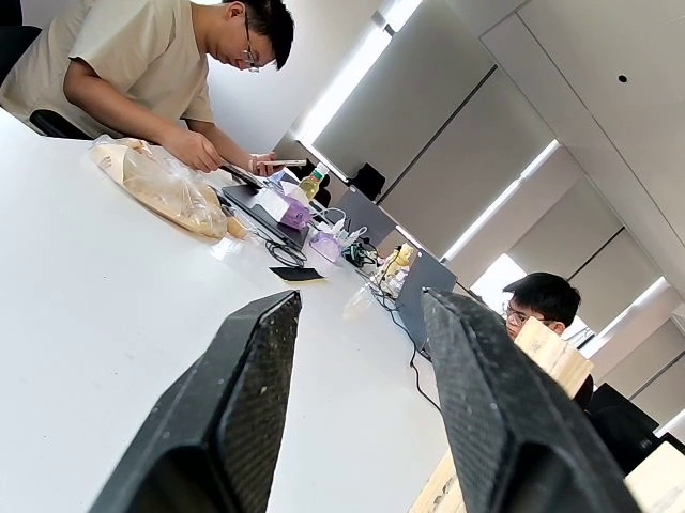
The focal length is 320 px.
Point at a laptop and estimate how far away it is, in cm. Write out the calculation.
Position in the image: (241, 195)
Endpoints: (229, 186), (304, 241)
Size in the image = sqrt((304 - 229)**2 + (241 - 186)**2) = 93 px
Actual size ~ 23.9 cm
Depth = focal length * actual size / size in the image = 320 * 23.9 / 93 = 82.2 cm
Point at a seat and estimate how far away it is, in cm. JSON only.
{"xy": [41, 120], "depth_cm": 72.1}
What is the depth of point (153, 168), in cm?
49.0
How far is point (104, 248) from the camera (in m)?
0.340
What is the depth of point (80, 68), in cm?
74.2
